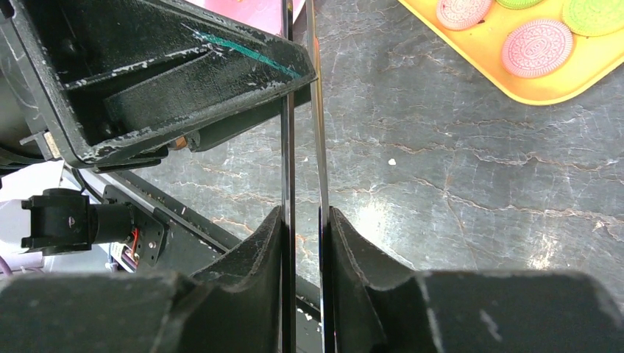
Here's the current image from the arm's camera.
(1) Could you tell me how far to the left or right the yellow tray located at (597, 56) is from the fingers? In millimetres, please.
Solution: 208 millimetres right
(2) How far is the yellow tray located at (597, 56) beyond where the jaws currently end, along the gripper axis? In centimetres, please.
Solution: 12.6 centimetres
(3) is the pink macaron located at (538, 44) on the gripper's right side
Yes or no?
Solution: Yes
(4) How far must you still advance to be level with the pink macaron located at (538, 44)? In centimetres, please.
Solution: 14.8 centimetres
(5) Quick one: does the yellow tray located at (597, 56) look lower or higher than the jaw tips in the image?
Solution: Higher
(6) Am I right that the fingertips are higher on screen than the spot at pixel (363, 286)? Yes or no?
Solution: Yes
